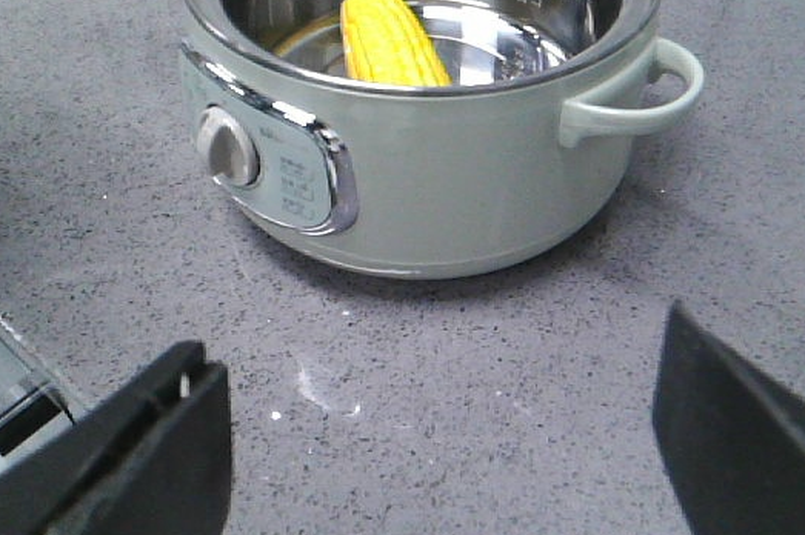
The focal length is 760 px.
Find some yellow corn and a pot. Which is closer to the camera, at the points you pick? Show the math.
Yellow corn: at (390, 33), depth ≈ 41.0 cm
Pot: at (442, 186), depth ≈ 33.1 cm
Compare the depths: 33.1 < 41.0
Answer: pot
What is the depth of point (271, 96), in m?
0.321
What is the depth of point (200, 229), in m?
0.429
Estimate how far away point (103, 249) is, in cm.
41.7
